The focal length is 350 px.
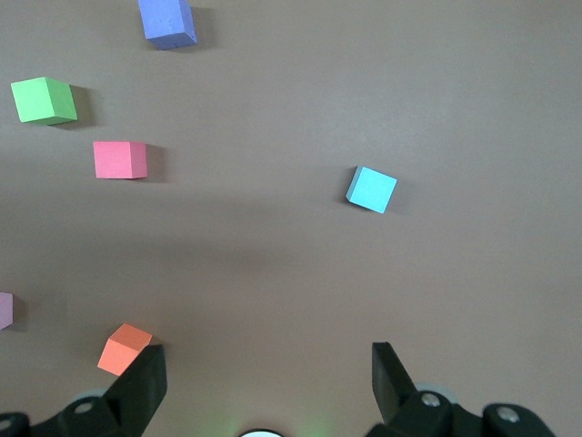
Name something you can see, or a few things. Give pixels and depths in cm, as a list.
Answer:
- light blue block (370,189): 55.9 cm

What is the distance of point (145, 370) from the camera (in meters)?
0.129

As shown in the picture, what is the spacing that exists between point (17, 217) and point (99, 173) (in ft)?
0.741

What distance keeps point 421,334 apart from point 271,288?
0.969 ft

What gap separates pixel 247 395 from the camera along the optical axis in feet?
2.294

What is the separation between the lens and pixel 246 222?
636 millimetres

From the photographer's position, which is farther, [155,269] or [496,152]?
[155,269]

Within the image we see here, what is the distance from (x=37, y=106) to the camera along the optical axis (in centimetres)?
54.9

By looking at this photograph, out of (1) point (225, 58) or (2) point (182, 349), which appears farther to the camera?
(2) point (182, 349)

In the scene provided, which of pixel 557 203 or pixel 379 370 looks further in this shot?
pixel 557 203

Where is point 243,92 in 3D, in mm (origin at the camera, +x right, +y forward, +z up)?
(-85, 595, 216)

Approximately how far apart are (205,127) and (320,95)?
0.205 meters

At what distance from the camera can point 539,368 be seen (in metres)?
0.660

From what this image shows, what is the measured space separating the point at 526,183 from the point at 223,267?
0.556 meters

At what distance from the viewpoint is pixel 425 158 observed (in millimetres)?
603

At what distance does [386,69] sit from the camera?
1.899ft

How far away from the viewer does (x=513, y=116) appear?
1.912 feet

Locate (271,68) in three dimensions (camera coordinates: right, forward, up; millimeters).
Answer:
(-36, 586, 253)
